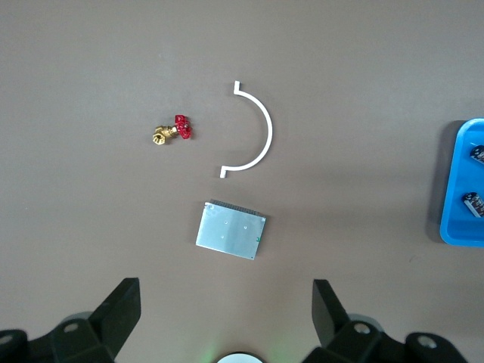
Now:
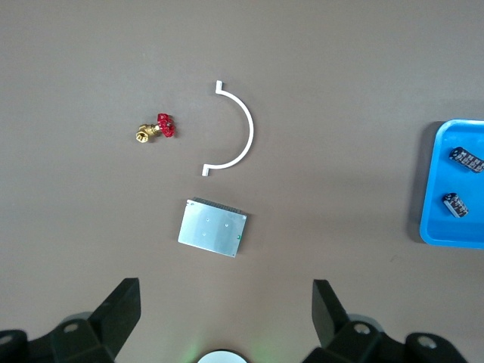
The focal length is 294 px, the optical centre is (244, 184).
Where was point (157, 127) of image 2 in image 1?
[174, 129]
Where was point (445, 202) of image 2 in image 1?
[466, 201]
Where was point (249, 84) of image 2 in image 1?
[268, 84]
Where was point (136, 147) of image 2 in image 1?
[152, 149]
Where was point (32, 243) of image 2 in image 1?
[47, 248]
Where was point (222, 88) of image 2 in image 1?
[240, 89]
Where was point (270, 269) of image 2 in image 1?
[288, 271]
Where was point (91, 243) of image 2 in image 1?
[106, 247]
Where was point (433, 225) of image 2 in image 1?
[454, 225]
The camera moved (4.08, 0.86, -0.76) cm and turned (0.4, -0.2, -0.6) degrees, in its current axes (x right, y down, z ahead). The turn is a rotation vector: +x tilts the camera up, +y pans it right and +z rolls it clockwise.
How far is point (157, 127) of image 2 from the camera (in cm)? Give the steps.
Same point in image 1: (174, 129)
Lens distortion: small
With the camera's turn undone = (174, 129) rotated by (-0.4, 0.2, 0.6) degrees = (176, 130)
Parallax in x = 176 − 157 = 19 px
Pixels from centre = 176 − 244 = -68 px
Depth = (focal length × move right − pixels from centre × move ahead) / parallax = (294 × 4.08 − (-68) × (-0.76)) / 19 = (1199.52 − 51.68) / 19 = 1147.84 / 19 = 60.4 cm
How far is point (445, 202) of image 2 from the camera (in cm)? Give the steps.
Same point in image 1: (466, 201)
Lens distortion: small
With the camera's turn undone = (466, 201) rotated by (-0.4, 0.2, 0.6) degrees = (468, 205)
Parallax in x = 468 − 445 = 23 px
Pixels from centre = 468 − 244 = 224 px
Depth = (focal length × move right − pixels from centre × move ahead) / parallax = (294 × 4.08 − 224 × (-0.76)) / 23 = (1199.52 − (-170.24)) / 23 = 1369.76 / 23 = 59.6 cm
